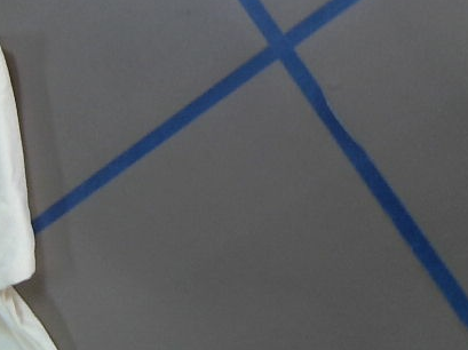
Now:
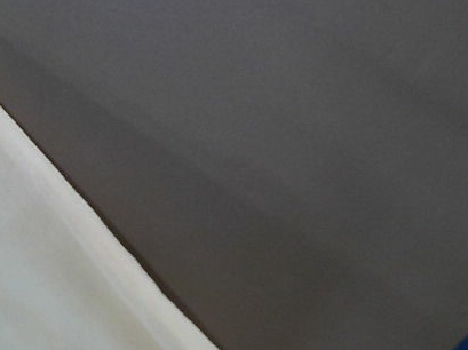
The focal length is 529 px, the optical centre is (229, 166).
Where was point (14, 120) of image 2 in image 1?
out of view
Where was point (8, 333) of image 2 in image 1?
out of view
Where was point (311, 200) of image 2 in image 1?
out of view
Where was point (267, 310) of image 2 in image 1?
out of view
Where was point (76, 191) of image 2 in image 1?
out of view
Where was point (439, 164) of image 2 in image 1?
out of view
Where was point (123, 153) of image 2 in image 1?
out of view
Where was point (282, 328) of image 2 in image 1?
out of view
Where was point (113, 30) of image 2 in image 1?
out of view
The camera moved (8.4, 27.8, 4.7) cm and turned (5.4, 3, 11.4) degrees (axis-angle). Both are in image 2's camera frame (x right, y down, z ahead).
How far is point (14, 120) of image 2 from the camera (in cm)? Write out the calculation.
Same point in image 1: out of view, so can't triangulate
Depth by eye ~ 23.5 cm
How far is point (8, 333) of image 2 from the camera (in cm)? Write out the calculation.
Same point in image 1: out of view, so can't triangulate
Depth by eye ~ 22.4 cm
